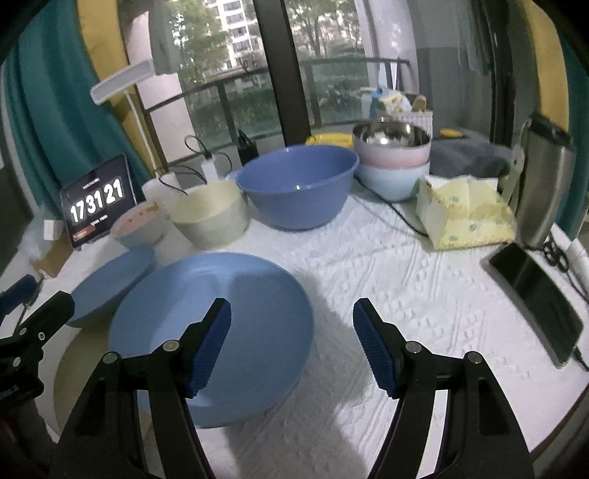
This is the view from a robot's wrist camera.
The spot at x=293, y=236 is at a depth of 30.6 cm.
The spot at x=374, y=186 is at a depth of 29.1 cm.
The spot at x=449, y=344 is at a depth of 14.2 cm.
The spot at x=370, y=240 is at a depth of 26.6 cm.
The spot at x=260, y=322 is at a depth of 20.4 cm.
